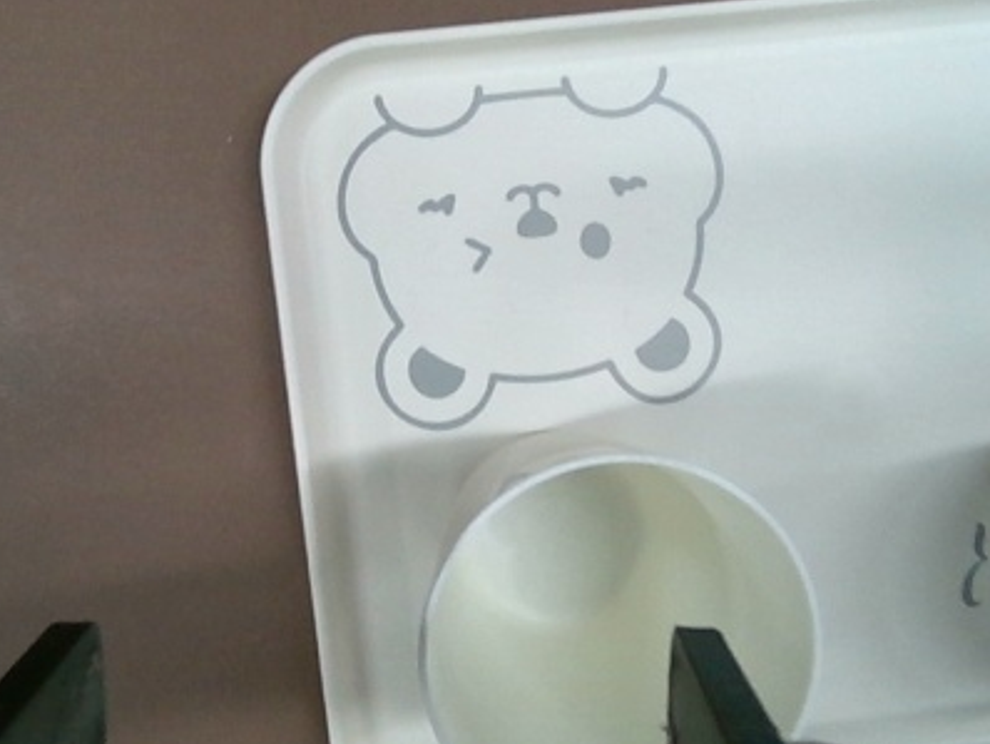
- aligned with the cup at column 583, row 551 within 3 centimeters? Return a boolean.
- false
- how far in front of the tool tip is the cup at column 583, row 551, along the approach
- about 9.9 centimeters
